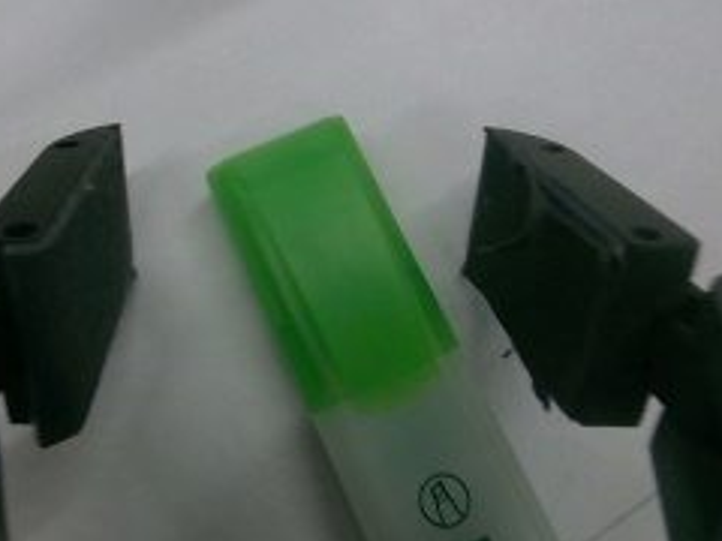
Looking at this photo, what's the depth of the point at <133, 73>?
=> 10.7cm
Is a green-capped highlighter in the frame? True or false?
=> true
